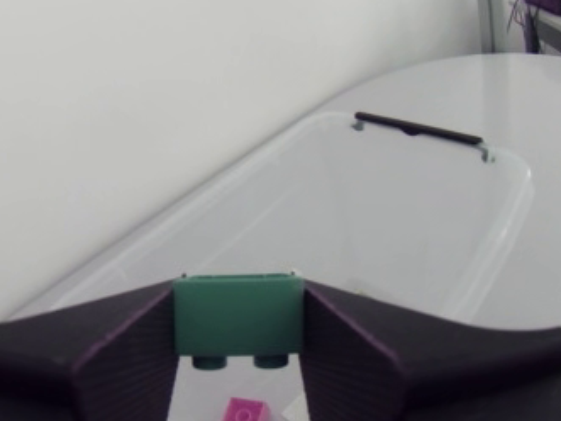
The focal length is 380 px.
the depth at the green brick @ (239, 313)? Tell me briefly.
10 centimeters from the camera.
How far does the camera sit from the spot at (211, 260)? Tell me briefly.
About 28 centimeters.
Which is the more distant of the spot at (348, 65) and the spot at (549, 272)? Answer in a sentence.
I think the spot at (348, 65).
